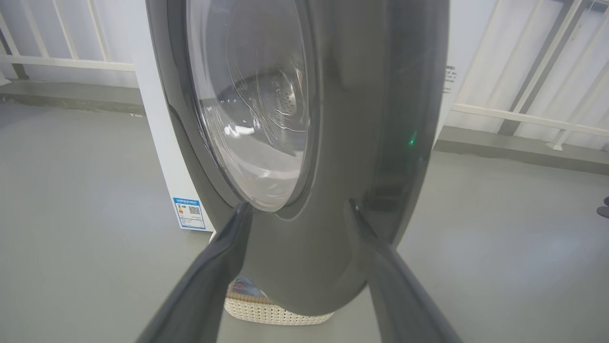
Depth to point (x=489, y=197), please. (Unit: centimeters) Use a full sentence.
Looking through the camera, point (x=489, y=197) is about 96.1 centimeters away.
Please estimate how far point (x=54, y=138) lies from point (x=121, y=102). (Unit: centimeters) Use a full sentence.
Point (x=54, y=138) and point (x=121, y=102) sit about 34.3 centimeters from each other.
Report the depth value at point (x=105, y=153). (Unit: centimeters) Use a full sentence.
The depth of point (x=105, y=153) is 94.1 centimeters.
How much farther from the camera is point (x=499, y=95) than point (x=54, y=138)? (Unit: centimeters) Use a full sentence.
Point (x=499, y=95) is farther from the camera than point (x=54, y=138) by 25.1 centimeters.
farther from camera: point (x=121, y=102) or point (x=36, y=174)? Use a full sentence.
Between point (x=121, y=102) and point (x=36, y=174), the object deeper in the scene is point (x=121, y=102).
What depth would a depth sensor at the camera report for point (x=531, y=178)? (Unit: centimeters) Use a full sentence.
The estimated depth of point (x=531, y=178) from the camera is 113.3 centimeters.
